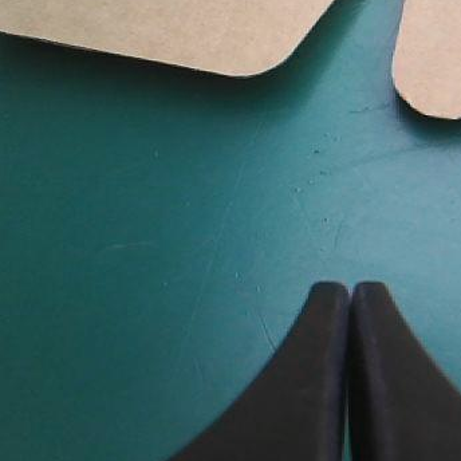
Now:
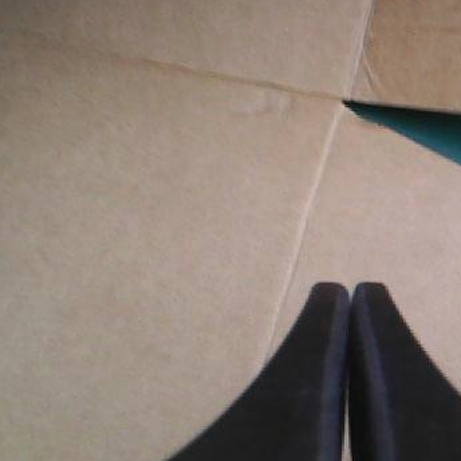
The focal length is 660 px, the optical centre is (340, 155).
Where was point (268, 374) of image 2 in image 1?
on the gripper
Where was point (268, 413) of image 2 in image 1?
on the gripper
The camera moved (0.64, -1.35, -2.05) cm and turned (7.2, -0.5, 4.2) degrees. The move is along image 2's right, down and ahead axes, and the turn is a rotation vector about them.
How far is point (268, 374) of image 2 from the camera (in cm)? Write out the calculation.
Same point in image 1: it moves with the camera, so can't triangulate
Depth: about 8.6 cm
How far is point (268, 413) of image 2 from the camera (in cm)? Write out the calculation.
Same point in image 1: it moves with the camera, so can't triangulate
Depth: about 7.7 cm
